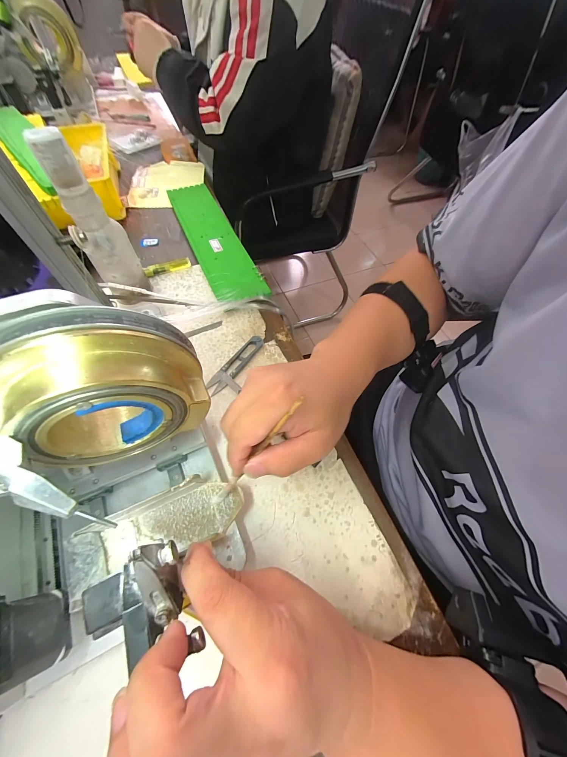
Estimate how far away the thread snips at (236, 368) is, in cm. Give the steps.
Edge pixels: (264, 340), (210, 395)
Real size: about 10.2 cm
Size in the image = sqrt((264 - 210)^2 + (395 - 340)^2) = 77 px
Focal length: about 270 px
Distance = focal length * real size / size in the image = 270 * 10.2 / 77 = 35.8 cm
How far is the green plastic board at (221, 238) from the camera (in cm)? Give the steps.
Edge pixels: (188, 187), (245, 299)
Real size: about 22.1 cm
Size in the image = sqrt((245 - 188)^2 + (299 - 187)^2) = 126 px
Distance = focal length * real size / size in the image = 270 * 22.1 / 126 = 47.4 cm
